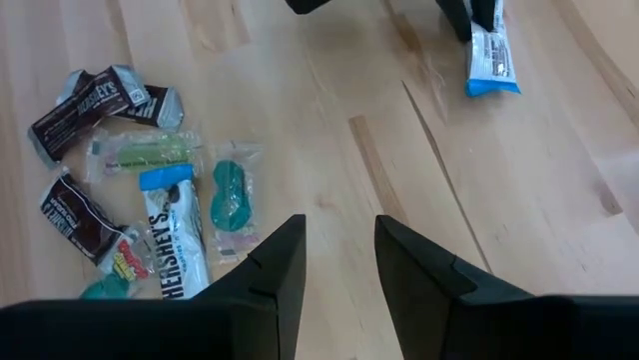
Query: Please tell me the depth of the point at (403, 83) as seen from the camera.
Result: Estimated at 0.215 meters.
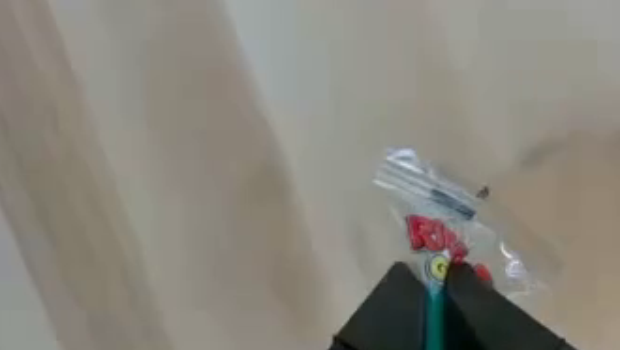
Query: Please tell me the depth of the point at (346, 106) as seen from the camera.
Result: Estimated at 0.149 meters.
